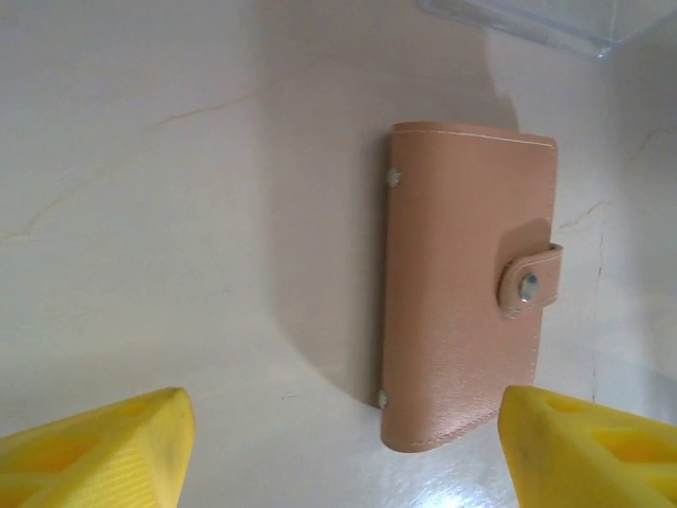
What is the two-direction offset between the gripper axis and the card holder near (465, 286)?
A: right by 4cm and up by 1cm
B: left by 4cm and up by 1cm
A
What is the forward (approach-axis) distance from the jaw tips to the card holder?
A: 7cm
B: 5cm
B
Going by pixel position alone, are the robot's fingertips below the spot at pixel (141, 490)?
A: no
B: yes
A
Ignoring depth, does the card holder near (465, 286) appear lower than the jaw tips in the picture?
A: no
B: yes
A
